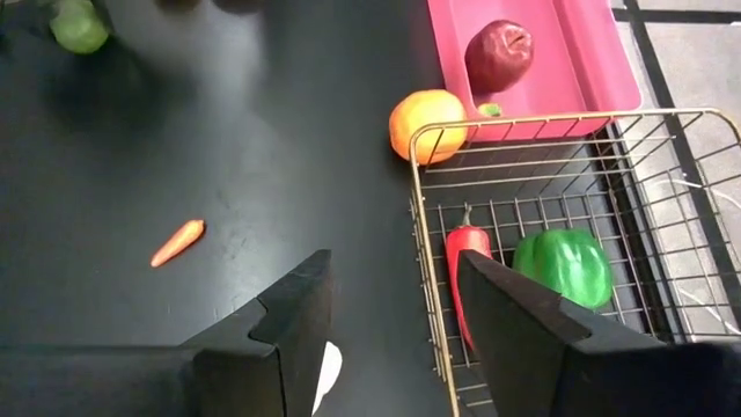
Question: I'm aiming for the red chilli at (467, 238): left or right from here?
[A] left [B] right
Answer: [B] right

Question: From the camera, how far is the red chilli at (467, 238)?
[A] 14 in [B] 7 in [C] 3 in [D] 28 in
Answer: [A] 14 in

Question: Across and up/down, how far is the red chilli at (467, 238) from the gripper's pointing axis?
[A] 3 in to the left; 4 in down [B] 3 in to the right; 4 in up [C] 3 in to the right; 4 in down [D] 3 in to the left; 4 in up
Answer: [C] 3 in to the right; 4 in down

